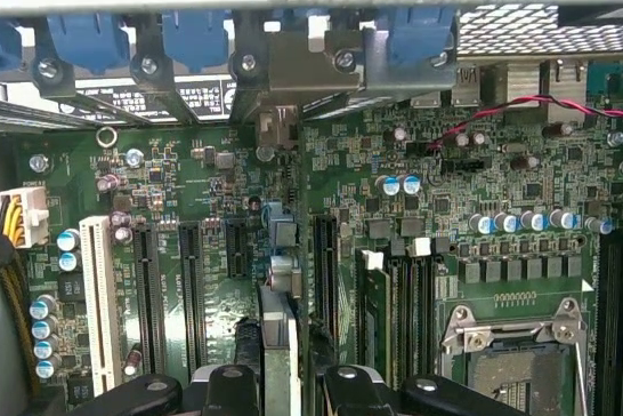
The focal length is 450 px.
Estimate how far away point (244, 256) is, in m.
0.202
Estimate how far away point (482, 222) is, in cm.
20.4
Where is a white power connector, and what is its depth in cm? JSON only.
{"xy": [33, 197], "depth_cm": 18.5}
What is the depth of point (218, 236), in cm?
20.6
